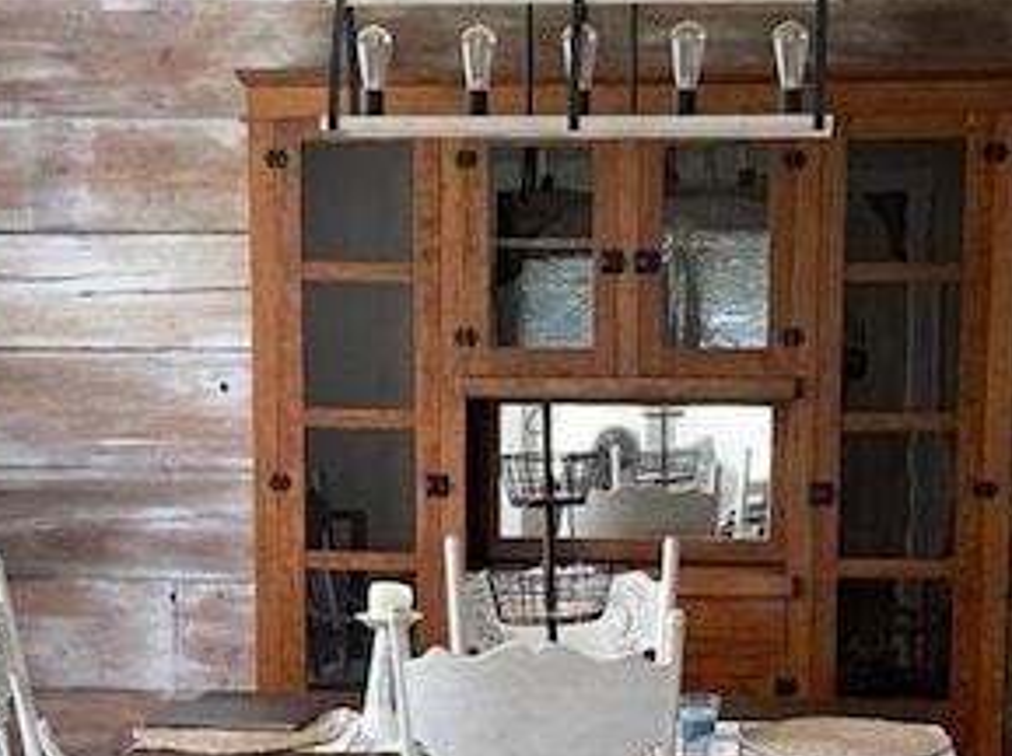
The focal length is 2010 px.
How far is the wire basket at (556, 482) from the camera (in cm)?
462.5
